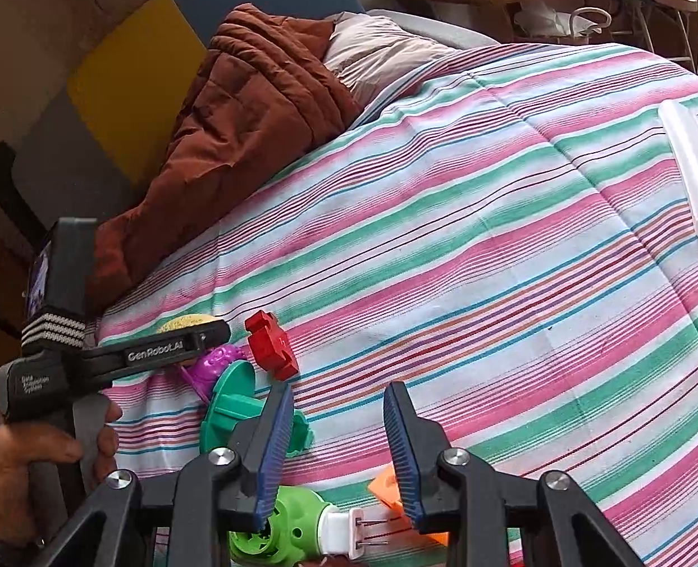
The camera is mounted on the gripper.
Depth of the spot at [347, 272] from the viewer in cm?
25 centimeters
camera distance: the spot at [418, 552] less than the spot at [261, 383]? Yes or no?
yes
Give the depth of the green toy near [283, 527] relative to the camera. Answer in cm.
13 centimeters
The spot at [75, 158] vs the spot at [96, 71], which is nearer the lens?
the spot at [96, 71]
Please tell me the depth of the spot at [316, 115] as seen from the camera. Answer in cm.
36 centimeters
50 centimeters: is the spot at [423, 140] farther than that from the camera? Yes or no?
no
